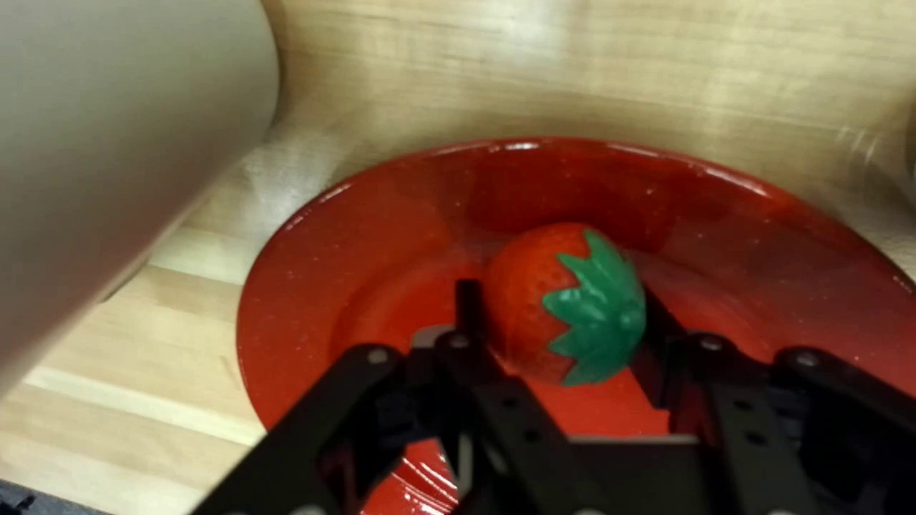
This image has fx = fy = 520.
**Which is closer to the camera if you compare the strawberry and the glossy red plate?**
strawberry

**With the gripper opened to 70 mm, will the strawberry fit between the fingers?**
Yes.

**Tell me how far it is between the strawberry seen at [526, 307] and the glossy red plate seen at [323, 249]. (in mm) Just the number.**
73

